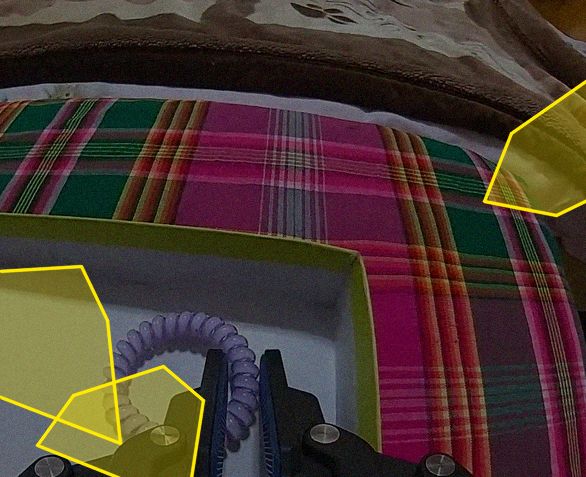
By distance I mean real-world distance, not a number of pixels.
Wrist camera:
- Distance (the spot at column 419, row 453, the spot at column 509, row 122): 14 inches
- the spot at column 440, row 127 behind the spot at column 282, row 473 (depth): 11 inches
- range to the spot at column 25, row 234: 5 inches
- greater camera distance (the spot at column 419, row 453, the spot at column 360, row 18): the spot at column 360, row 18
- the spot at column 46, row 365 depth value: 4 inches
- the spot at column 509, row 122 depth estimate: 14 inches
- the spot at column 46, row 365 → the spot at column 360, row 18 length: 31 inches
